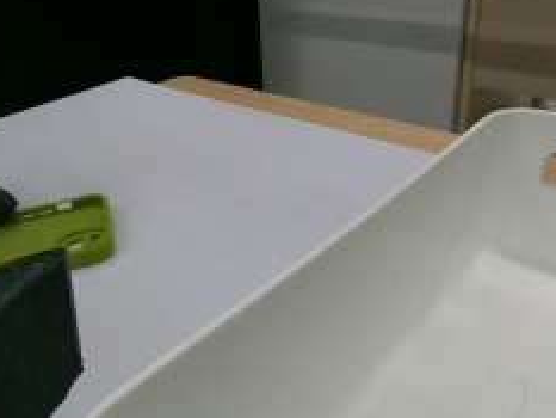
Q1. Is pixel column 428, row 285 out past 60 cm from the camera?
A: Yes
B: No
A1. B

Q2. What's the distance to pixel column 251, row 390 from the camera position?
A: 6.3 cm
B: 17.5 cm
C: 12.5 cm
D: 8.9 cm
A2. B

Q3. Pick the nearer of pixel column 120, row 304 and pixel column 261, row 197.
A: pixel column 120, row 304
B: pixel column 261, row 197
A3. A

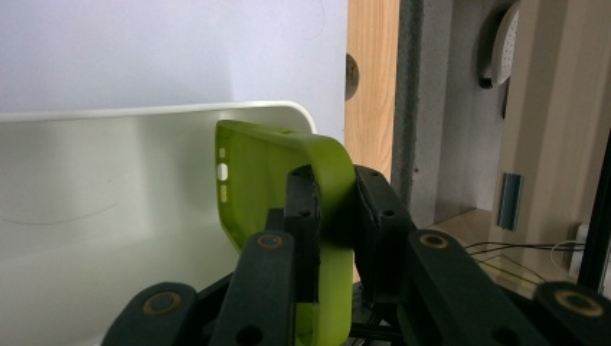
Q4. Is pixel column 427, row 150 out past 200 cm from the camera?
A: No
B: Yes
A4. A

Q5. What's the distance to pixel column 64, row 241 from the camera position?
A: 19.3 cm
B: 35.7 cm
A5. A

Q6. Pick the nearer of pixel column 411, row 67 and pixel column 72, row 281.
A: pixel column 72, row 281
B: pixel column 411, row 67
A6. A

